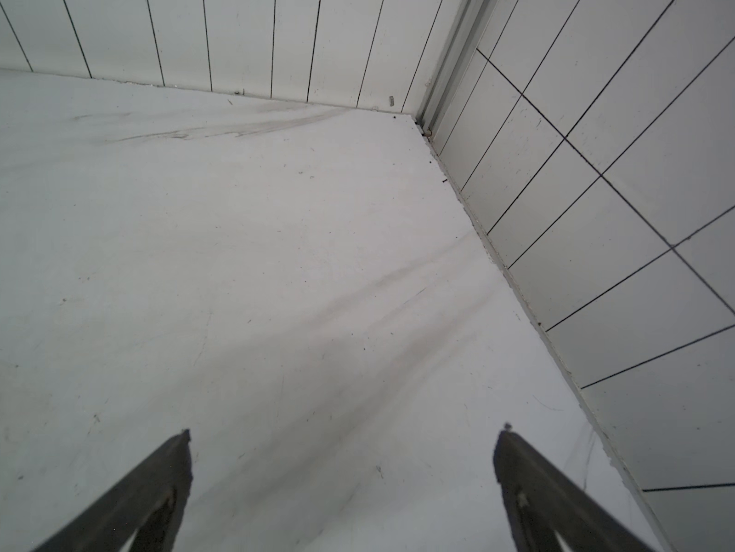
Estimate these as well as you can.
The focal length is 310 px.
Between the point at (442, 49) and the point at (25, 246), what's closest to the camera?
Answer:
point at (25, 246)
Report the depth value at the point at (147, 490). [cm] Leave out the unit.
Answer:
6.9
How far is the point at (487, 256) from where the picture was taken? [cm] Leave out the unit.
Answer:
34.7
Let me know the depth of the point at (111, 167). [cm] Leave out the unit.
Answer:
26.4
